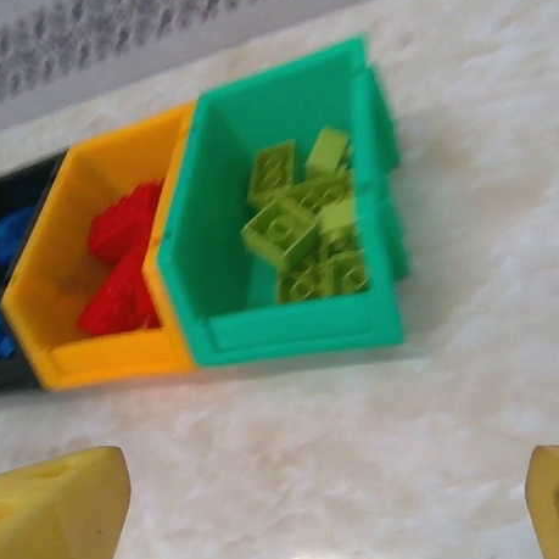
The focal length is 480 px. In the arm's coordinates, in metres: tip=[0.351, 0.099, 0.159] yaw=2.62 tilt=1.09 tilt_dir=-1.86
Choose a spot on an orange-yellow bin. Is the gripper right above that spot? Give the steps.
Orange-yellow bin: pixel (55, 279)
Where the gripper would land: (463, 546)
Offset right in the picture ~ -0.237 m
Offset up in the picture ~ 0.166 m
Picture right, in the arm's axes = (cos(yaw), sin(yaw)) = (cos(2.62), sin(2.62)) = (-0.867, 0.498)
Picture up, in the arm's axes = (-sin(yaw), cos(yaw)) = (-0.498, -0.867)
Move = offset right * picture right + offset up * picture up = -0.237 * (-0.867, 0.498) + 0.166 * (-0.498, -0.867) = (0.123, -0.262) m
Goal = tip + move = (0.351, 0.099) + (0.123, -0.262) = (0.474, -0.163) m
Length of the move = sqrt(0.123**2 + (-0.262)**2) = 0.289 m
Lined up (within 0.02 m)? 0.289 >= 0.02, so no
